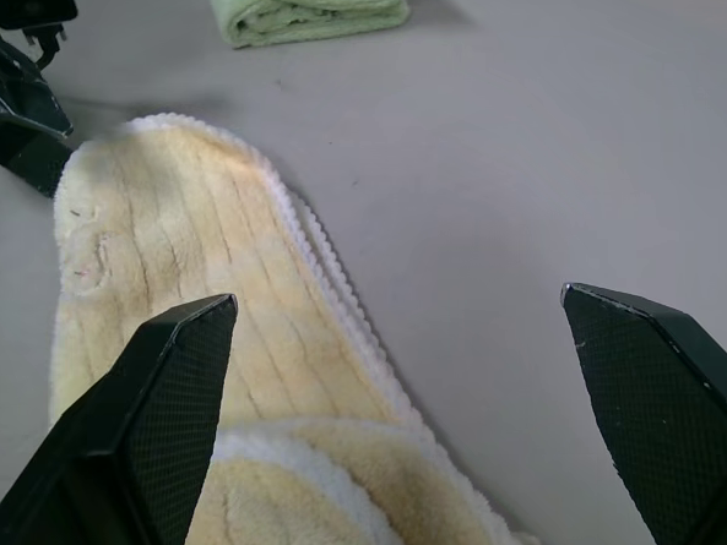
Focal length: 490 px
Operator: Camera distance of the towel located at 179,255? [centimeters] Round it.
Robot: 21 cm
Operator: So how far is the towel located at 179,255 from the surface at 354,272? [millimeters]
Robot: 78 mm
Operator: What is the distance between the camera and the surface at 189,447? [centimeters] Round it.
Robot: 7 cm
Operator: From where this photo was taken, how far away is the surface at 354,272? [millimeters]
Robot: 216 mm
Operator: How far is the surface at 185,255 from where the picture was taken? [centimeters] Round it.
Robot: 21 cm
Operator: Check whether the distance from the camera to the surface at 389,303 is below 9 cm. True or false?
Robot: false
